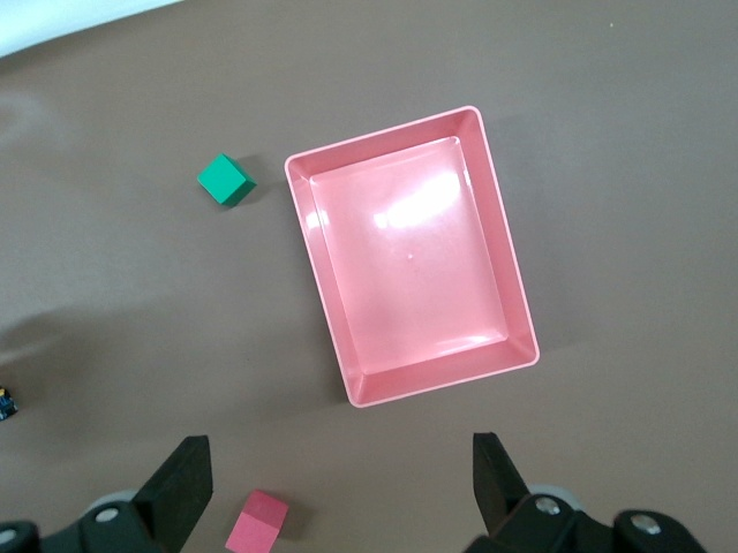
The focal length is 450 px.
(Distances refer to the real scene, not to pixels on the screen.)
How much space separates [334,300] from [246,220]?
17.5 cm

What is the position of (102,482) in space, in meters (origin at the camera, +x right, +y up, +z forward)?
(-0.417, -0.315, 0.683)

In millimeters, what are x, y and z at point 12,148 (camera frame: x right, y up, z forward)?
(-525, 190, 645)

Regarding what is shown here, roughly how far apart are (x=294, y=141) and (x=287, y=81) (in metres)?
0.083

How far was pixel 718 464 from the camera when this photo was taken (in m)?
0.638

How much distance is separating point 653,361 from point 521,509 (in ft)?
2.111

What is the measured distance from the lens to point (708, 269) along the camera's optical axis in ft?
2.019

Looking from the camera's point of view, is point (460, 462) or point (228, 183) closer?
point (228, 183)

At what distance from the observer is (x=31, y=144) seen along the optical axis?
0.643 metres

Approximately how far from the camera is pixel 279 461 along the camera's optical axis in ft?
2.190

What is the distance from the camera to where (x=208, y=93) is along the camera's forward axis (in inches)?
24.66

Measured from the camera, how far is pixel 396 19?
606 millimetres

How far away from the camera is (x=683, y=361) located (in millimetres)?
628

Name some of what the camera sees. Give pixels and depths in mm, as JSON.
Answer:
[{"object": "pink tray", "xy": [509, 301], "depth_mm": 597}]

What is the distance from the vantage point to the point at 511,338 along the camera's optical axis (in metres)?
0.621

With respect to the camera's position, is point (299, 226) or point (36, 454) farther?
point (36, 454)

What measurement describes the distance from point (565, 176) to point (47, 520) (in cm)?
93.5

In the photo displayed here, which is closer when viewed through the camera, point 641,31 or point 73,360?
point 641,31
